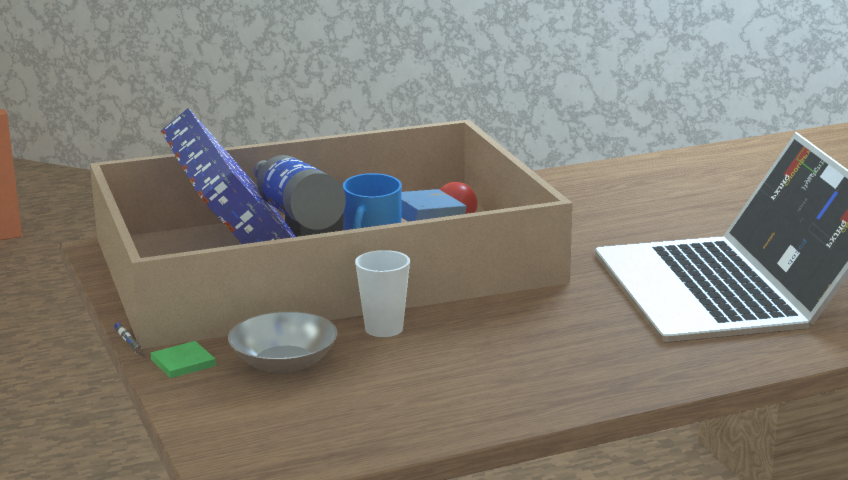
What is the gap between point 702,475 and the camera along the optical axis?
334.4cm

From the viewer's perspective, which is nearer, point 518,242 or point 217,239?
point 518,242

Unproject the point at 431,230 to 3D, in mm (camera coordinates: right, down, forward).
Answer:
(10, -13, 1991)

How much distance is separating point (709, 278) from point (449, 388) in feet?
1.532

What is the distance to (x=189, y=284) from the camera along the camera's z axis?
1904mm

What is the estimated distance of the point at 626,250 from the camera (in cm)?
217.0

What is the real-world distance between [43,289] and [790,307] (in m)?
2.826

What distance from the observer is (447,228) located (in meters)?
1.998

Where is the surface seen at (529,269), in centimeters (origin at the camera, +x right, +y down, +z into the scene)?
(14.5, 4.1, 206.3)

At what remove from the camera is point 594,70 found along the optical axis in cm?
436.3

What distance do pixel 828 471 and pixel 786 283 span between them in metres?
1.382

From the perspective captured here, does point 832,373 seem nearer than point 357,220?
Yes

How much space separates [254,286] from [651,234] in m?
0.651

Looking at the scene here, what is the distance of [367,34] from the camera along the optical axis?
4.630 m

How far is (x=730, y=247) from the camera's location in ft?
7.132

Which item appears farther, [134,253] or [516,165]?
[516,165]

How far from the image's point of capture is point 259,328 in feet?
6.274
